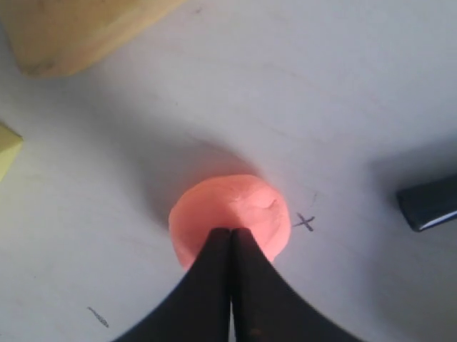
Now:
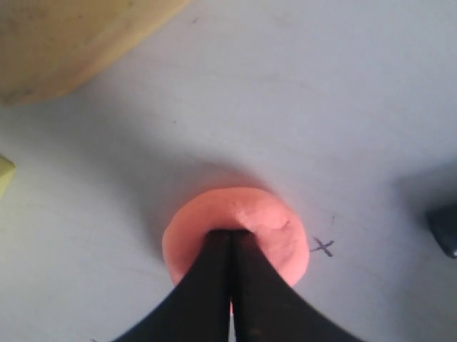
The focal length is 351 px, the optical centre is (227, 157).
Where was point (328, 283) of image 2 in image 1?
[308, 255]
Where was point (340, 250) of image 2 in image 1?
[320, 225]
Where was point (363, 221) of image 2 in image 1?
[340, 199]
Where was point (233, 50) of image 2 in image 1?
[231, 42]
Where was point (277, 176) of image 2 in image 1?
[266, 157]
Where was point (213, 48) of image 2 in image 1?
[213, 39]
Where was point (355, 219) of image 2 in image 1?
[333, 197]
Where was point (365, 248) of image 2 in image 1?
[342, 224]
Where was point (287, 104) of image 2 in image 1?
[277, 92]
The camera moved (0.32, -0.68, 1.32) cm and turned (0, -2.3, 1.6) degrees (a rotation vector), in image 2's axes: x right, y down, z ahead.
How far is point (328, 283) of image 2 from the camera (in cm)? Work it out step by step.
Same point in image 1: (308, 255)
Lens distortion: small
Corrected for the turn = (308, 255) rotated by (0, 2.3, -1.6) degrees = (326, 253)
Parallax in y = 253 − 283 = -30 px
Pixels from centre = 253 − 157 = 96 px
Depth = (focal length × move down − pixels from centre × move ahead) ÷ parallax = (351 × (-0.68) − 96 × 1.32) ÷ (-30) = (-238.68 − 126.72) ÷ (-30) = -365.4 ÷ (-30) = 12.2 cm
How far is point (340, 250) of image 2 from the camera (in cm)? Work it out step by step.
Same point in image 1: (320, 225)
Lens distortion: small
Corrected for the turn = (320, 225) rotated by (0, 2.3, -1.6) degrees = (337, 223)
Parallax in y = 223 − 250 = -27 px
Pixels from centre = 223 − 157 = 66 px
Depth = (focal length × move down − pixels from centre × move ahead) ÷ parallax = (351 × (-0.68) − 66 × 1.32) ÷ (-27) = (-238.68 − 87.12) ÷ (-27) = -325.8 ÷ (-27) = 12.1 cm
